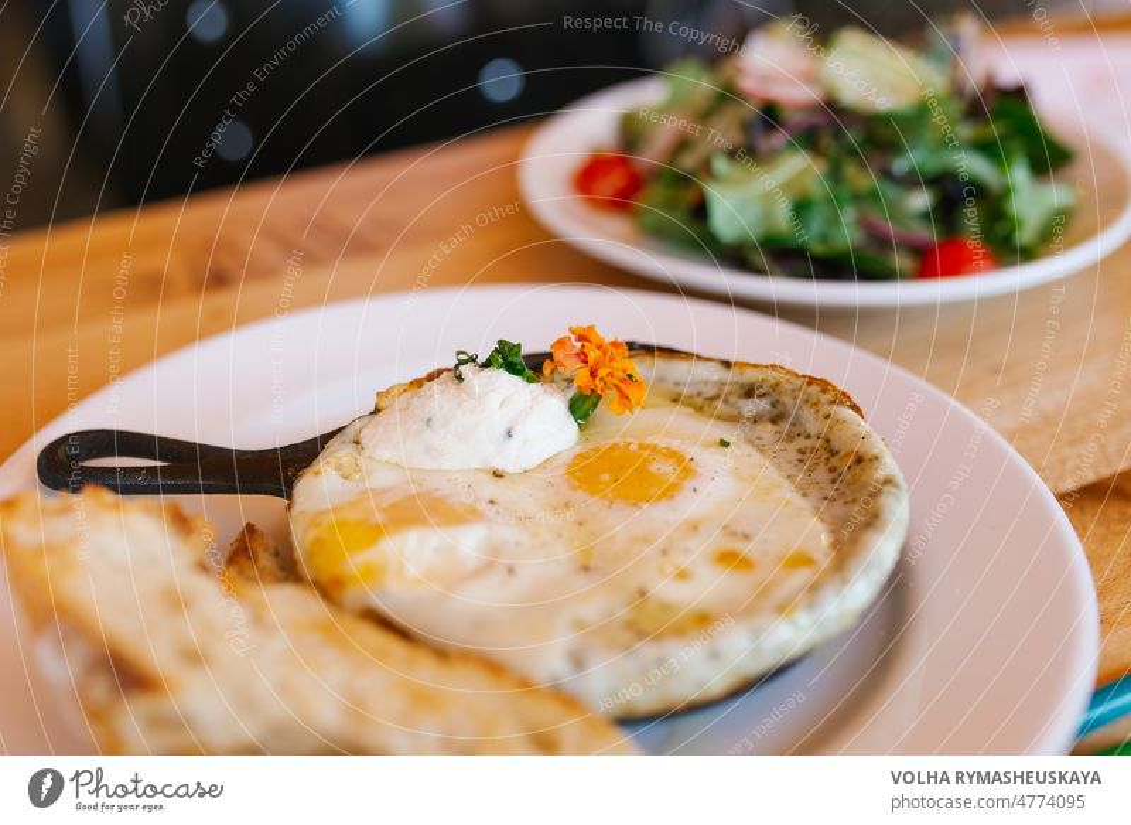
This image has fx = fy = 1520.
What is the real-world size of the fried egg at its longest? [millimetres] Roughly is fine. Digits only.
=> 145
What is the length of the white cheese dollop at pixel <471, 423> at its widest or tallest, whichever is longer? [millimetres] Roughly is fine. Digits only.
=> 54
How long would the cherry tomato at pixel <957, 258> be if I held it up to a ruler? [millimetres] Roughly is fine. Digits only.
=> 29
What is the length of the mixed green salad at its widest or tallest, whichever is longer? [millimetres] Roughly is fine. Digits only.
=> 198
